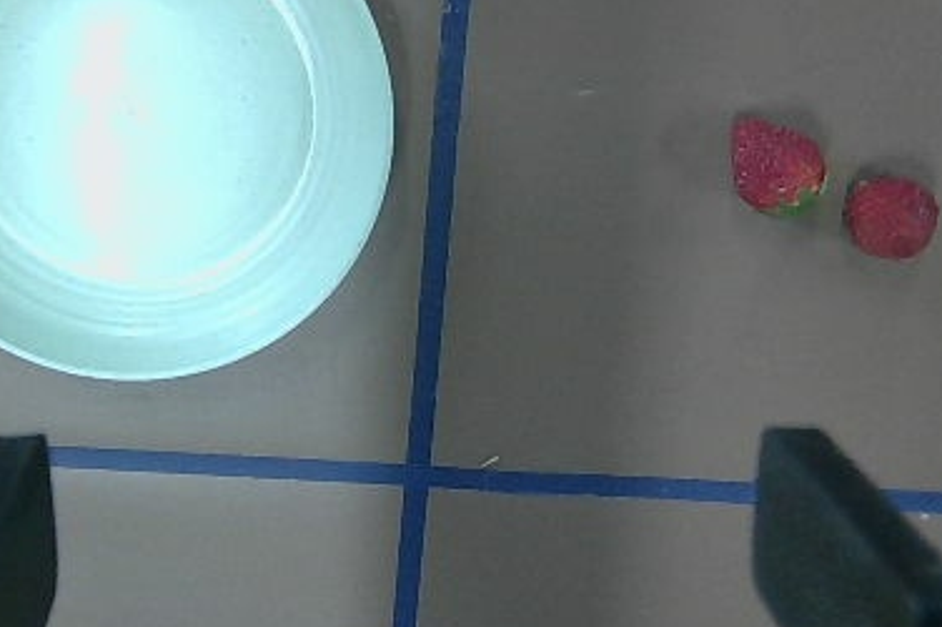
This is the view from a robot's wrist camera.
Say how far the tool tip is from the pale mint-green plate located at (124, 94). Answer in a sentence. The pale mint-green plate located at (124, 94) lies roughly 0.293 m from the fingertips.
